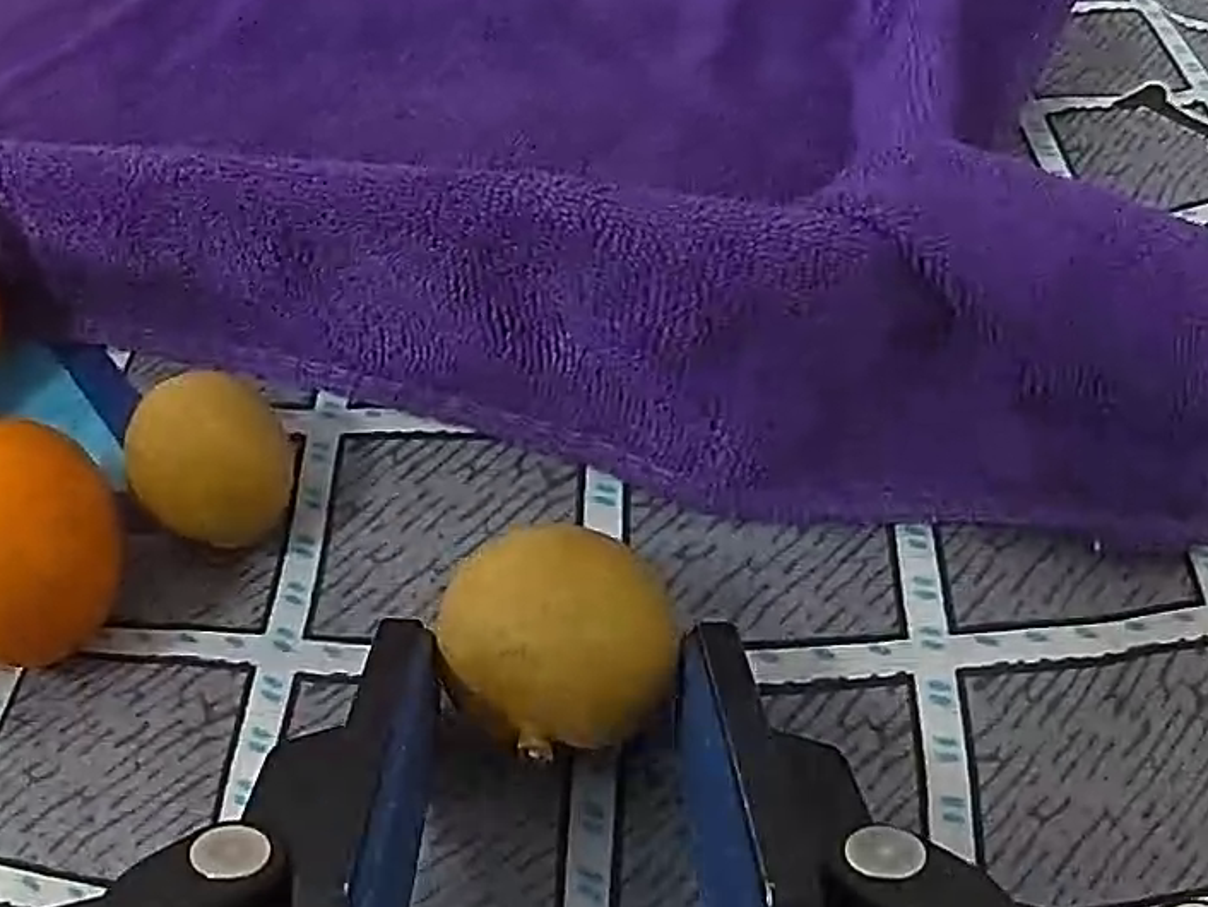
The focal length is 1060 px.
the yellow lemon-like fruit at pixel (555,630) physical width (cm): 2.6
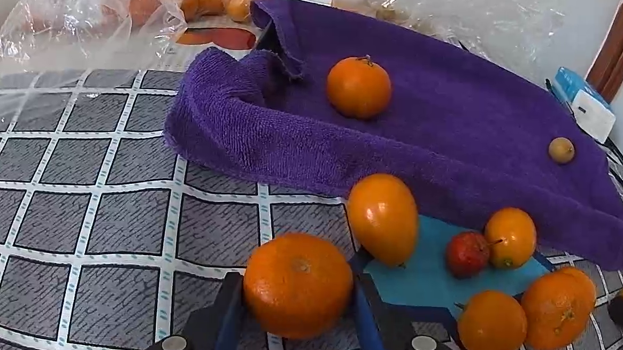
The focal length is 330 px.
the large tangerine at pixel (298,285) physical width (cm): 3.6
